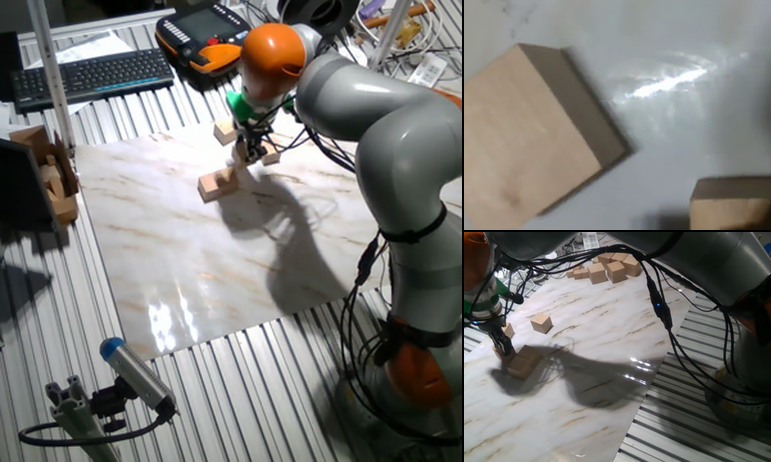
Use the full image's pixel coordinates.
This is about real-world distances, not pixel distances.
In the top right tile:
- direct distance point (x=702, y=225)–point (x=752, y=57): 0.08 m.
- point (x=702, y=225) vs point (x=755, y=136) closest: Point (x=702, y=225).
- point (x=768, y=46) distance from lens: 0.24 m.
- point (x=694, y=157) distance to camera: 0.24 m.
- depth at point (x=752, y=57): 0.24 m.
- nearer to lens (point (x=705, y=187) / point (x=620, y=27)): Point (x=705, y=187).
